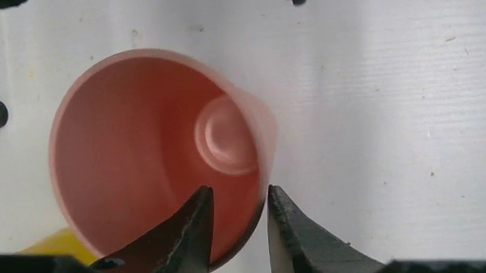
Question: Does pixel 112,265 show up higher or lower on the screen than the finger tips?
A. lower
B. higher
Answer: A

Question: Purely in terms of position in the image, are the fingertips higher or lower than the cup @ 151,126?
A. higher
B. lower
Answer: B

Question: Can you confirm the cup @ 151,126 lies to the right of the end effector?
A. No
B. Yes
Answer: A

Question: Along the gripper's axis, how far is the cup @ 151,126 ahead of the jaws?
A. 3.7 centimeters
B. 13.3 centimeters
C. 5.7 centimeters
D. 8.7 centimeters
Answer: C

